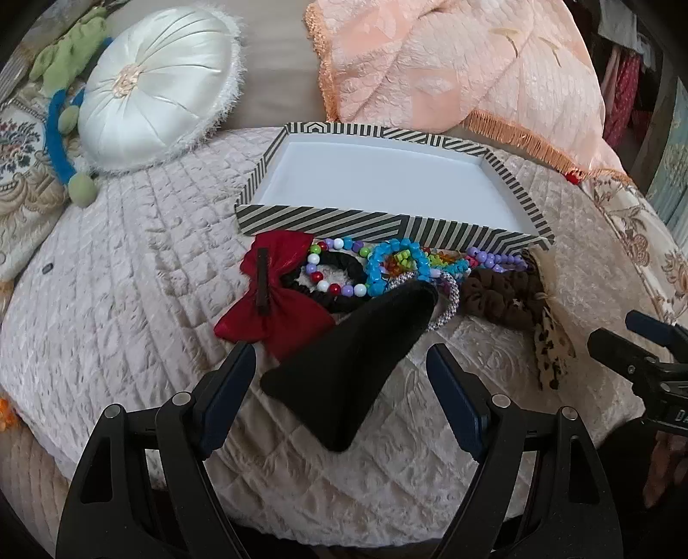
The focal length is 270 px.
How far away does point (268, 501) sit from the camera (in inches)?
4.55

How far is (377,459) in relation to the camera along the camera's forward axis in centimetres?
13.3

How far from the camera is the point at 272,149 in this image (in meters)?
0.297

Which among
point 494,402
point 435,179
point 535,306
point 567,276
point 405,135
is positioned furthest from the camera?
point 405,135

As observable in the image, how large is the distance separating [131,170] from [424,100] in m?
0.564

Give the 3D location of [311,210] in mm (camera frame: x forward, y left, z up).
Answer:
(214, 24, 59)

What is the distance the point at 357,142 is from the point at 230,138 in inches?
9.44

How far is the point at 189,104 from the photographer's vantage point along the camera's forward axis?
0.310 metres

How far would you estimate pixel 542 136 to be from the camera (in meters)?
0.410

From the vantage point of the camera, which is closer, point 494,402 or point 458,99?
point 494,402

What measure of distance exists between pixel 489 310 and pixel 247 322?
176 mm

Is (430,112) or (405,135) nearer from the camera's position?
(405,135)

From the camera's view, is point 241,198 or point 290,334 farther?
point 241,198

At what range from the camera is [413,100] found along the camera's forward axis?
41.1cm

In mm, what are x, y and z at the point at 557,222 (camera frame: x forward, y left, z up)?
(304, -338, 93)

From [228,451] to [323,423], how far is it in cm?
6.9

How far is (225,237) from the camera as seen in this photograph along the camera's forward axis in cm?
24.3

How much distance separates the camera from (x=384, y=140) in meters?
0.366

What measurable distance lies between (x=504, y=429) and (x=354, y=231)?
19.6 cm

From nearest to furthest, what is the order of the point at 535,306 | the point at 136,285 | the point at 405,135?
the point at 535,306 < the point at 136,285 < the point at 405,135

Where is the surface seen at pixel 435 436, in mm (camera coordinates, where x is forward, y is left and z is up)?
(139, -60, -97)

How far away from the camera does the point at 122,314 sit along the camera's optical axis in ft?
0.581

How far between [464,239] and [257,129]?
1.495 ft
